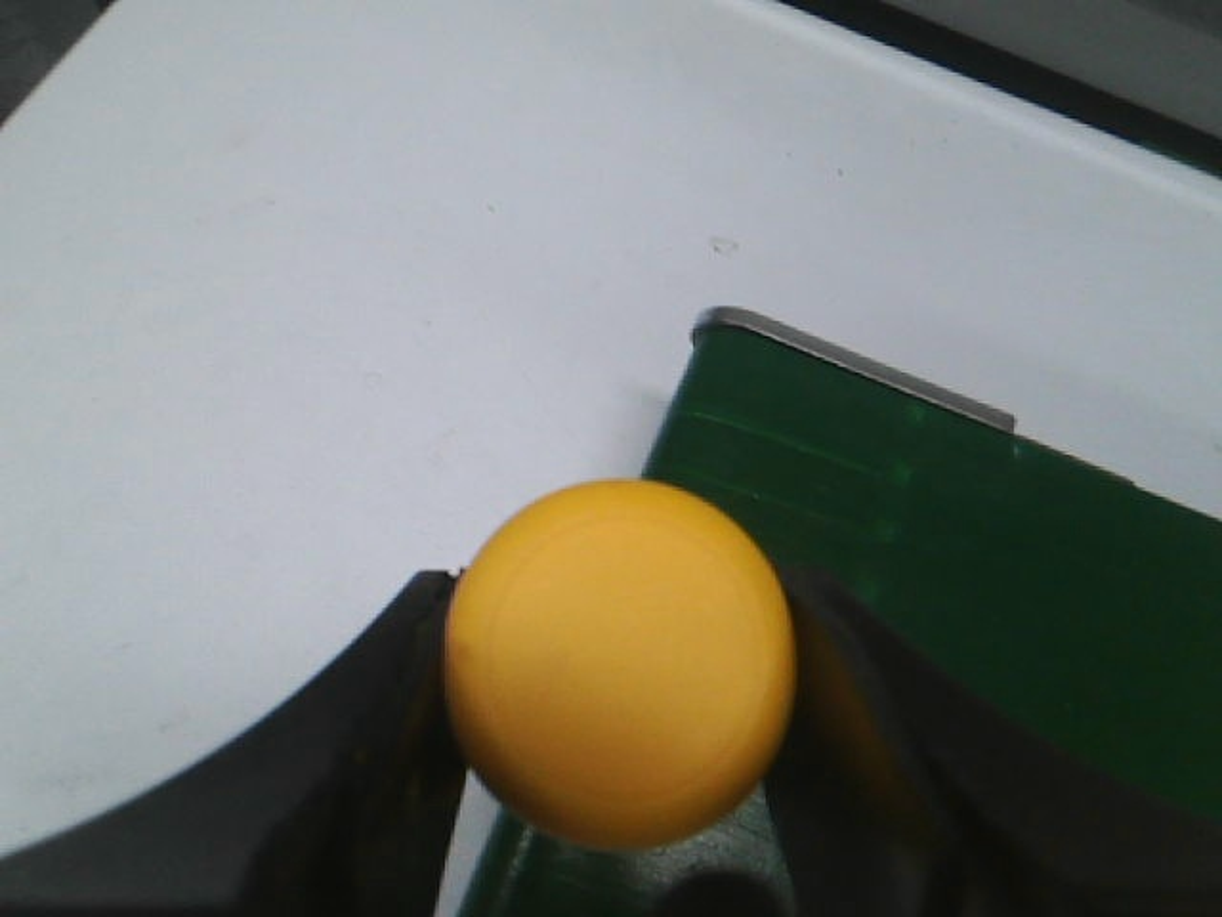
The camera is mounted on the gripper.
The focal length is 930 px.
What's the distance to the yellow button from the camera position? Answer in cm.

~10.0 centimeters

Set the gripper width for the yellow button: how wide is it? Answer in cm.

~3.8 centimeters

